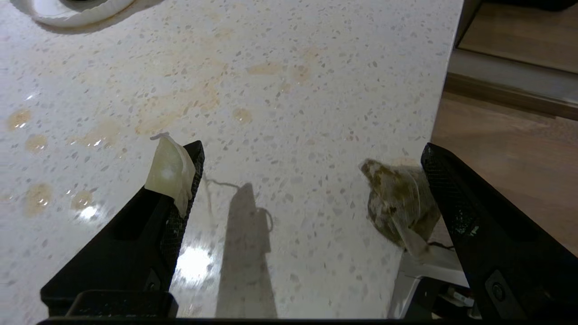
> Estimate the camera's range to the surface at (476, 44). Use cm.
128.4
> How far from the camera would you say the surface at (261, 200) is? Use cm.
14.8
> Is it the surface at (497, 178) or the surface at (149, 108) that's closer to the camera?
surface at (149, 108)
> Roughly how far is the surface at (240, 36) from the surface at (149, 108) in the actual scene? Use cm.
7.6
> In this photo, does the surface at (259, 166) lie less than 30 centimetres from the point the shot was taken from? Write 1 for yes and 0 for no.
1
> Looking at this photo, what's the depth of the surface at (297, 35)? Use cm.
19.5
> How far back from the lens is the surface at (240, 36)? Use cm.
19.7
